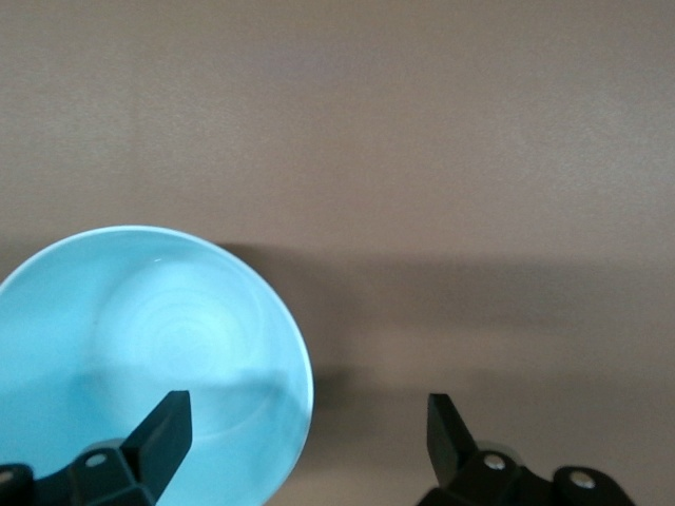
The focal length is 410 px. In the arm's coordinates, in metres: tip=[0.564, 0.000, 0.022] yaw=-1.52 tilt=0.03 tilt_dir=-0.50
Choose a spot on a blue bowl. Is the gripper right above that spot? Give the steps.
Blue bowl: at (120, 316)
Spot straight below the gripper: (313, 403)
Gap right in the image ~ -0.086 m
Gap up in the image ~ 0.031 m
Image right, in the arm's axes = (cos(yaw), sin(yaw)) = (cos(-1.52), sin(-1.52)) = (0.051, -0.999)
Image up, in the arm's axes = (-sin(yaw), cos(yaw)) = (0.999, 0.051)
Move = gap right * image right + gap up * image up = -0.086 * (0.051, -0.999) + 0.031 * (0.999, 0.051) = (0.027, 0.087) m
Target = tip + move = (0.564, 0.000) + (0.027, 0.087) = (0.591, 0.087) m
Length of the move = sqrt(0.027**2 + 0.087**2) = 0.091 m
Lined up (within 0.02 m)? 0.091 >= 0.02, so no
